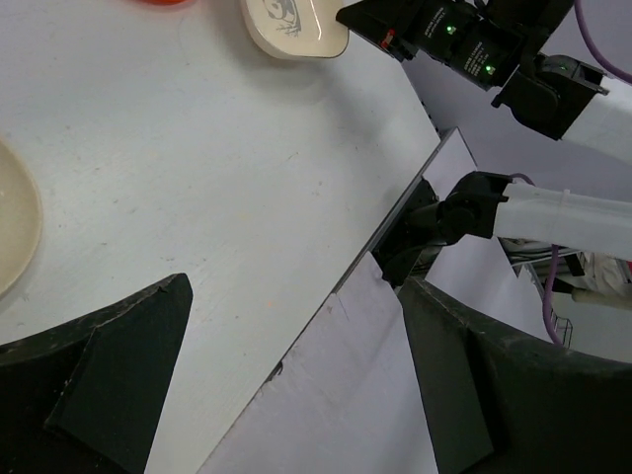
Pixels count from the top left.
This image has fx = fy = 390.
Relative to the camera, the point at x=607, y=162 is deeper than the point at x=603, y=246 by 239 millimeters.
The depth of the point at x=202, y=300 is 365 millimeters.
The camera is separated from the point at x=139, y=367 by 108 millimeters.
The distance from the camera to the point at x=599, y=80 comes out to 374 millimeters.
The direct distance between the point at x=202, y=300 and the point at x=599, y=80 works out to 439 millimeters.
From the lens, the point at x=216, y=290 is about 376 millimeters away.
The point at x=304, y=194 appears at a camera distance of 473 millimeters.
